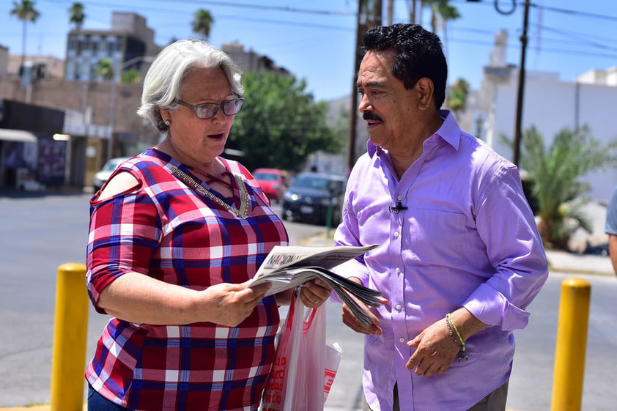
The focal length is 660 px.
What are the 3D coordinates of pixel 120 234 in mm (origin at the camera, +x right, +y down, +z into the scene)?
(-545, 85, 1910)

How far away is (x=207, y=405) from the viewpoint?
6.84ft

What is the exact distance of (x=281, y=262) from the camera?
1.84 meters

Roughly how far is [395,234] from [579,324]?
108 inches

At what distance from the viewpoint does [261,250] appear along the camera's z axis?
2.18 meters

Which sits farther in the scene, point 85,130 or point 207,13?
point 207,13

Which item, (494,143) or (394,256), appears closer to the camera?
(394,256)

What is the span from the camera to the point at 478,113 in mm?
45500

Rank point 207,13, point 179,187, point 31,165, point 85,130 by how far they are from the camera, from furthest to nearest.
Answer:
point 207,13
point 85,130
point 31,165
point 179,187

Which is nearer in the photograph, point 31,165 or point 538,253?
point 538,253

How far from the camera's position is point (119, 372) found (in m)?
2.03

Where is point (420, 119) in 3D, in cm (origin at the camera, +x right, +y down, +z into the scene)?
(40, -30, 234)

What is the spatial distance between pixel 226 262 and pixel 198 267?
94 millimetres

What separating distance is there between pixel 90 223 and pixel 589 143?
61.0ft

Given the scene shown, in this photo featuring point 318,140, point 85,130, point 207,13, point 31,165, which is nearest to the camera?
point 31,165

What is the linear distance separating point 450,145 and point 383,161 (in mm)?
262

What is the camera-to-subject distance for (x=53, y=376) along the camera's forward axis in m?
4.11

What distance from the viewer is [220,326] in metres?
2.07

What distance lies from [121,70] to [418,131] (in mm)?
73595

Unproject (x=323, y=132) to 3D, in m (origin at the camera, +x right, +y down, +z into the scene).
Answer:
(1.13, -5.44, 49.47)

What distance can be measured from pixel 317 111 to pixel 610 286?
39413mm

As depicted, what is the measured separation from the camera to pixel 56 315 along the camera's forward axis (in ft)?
13.2

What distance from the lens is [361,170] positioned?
100 inches
